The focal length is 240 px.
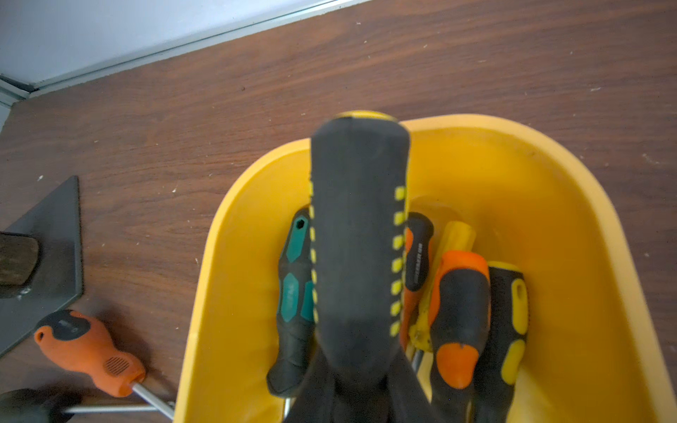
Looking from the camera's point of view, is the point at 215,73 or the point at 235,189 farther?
the point at 215,73

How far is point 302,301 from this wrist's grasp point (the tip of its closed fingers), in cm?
4.4

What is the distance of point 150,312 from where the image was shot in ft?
0.666

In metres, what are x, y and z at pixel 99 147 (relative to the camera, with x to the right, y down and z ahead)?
(-0.314, -0.076, 0.296)

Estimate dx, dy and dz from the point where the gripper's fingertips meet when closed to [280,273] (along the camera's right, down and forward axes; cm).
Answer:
(-4.4, -1.9, 4.0)

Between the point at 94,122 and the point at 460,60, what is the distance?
447 mm

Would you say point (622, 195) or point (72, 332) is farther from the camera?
point (72, 332)

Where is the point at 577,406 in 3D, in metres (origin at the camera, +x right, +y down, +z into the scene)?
(0.089, 0.071, 0.093)

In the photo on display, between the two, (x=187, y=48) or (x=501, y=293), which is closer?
(x=501, y=293)

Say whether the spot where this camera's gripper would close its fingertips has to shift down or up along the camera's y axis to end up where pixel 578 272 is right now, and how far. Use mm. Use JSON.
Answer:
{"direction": "up", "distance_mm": 30}

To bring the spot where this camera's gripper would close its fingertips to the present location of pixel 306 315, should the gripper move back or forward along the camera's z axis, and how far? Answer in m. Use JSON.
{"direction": "forward", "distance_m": 0.031}

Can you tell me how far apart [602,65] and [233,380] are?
28.3 cm

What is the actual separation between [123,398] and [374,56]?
33.6cm

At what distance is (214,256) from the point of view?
11.7 cm

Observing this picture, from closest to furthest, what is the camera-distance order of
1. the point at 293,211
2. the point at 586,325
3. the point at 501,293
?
the point at 586,325 < the point at 501,293 < the point at 293,211

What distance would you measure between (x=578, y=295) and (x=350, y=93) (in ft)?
0.649

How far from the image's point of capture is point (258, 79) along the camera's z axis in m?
0.251

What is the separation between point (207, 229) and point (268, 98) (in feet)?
0.437

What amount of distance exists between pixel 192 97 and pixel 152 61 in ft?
0.376

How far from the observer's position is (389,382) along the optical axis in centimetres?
6.6

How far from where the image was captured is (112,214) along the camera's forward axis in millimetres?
256

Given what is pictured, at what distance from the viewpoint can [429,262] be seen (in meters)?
0.134

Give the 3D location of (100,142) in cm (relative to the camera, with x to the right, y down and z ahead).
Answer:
(-31.6, -8.3, 29.9)

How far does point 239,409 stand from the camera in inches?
4.66

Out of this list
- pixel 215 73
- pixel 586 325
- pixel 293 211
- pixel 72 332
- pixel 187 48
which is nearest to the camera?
pixel 586 325

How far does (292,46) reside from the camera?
25.0cm

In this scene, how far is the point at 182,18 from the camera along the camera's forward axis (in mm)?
288
